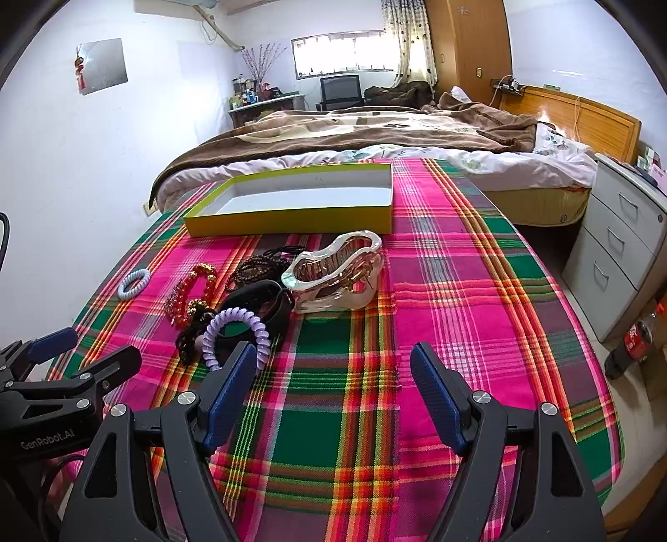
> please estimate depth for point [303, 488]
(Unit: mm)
103 mm, roughly.
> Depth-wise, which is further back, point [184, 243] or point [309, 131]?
Point [309, 131], it's more distant.
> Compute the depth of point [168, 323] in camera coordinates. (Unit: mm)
About 207 mm from the camera.
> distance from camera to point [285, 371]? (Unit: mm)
Maybe 162 mm.
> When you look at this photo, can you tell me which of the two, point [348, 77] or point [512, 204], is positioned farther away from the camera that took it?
Point [348, 77] is deeper.
